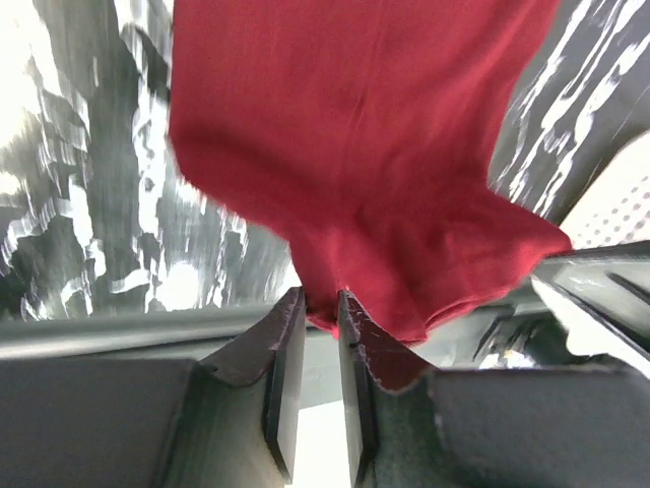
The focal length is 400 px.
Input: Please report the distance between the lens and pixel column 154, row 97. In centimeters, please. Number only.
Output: 19.1
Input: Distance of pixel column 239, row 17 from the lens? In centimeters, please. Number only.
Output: 18.0
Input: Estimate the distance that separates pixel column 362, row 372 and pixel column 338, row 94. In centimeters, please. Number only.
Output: 17.9
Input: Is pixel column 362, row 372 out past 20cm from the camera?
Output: No.
